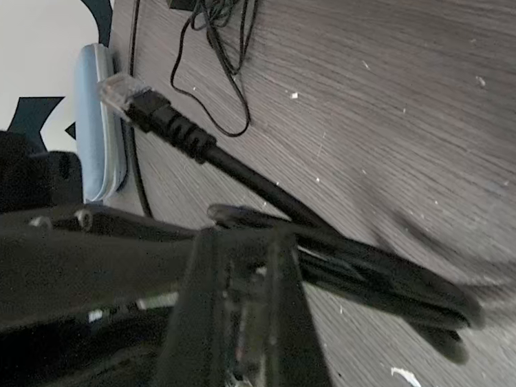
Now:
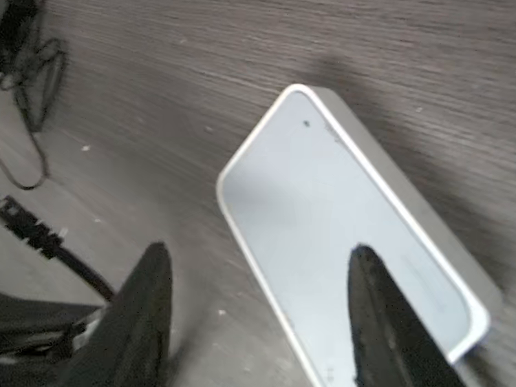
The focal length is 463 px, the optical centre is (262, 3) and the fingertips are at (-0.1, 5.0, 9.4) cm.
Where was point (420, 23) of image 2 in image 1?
out of view
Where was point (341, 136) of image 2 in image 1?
out of view
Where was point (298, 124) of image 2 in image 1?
out of view
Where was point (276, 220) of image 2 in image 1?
out of view
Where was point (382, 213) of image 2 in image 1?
out of view
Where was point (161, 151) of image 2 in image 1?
[401, 106]
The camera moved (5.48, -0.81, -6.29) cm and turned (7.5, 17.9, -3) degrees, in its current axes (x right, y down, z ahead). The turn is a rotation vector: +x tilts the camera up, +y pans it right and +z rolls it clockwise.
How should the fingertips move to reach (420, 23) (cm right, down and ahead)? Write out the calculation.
In image 1: out of view, so can't triangulate
Estimated depth ≈ 19.4 cm
Right of the camera = (x - centre x) × depth / focal length = (420 - 262) × 19.4 / 463 = 6.6 cm
Down from the camera = (y - centre y) × depth / focal length = (23 - 3) × 19.4 / 463 = 0.8 cm
From the fingertips = (right, down, depth) - fingertips = (6.6, 0.8, 19.4) - (-0.1, 5.0, 9.4) = (6.7, -4.2, 10.0) cm
Between the fingers? no
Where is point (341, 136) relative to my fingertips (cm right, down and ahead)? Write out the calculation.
In image 1: out of view, so can't triangulate
Estimated depth ≈ 18.2 cm
Right of the camera ≈ 3.1 cm
Down from the camera ≈ 4.9 cm
From the fingertips = (right, down, depth) - fingertips = (3.1, 4.9, 18.2) - (-0.1, 5.0, 9.4) = (3.2, -0.1, 8.8) cm
Between the fingers? no
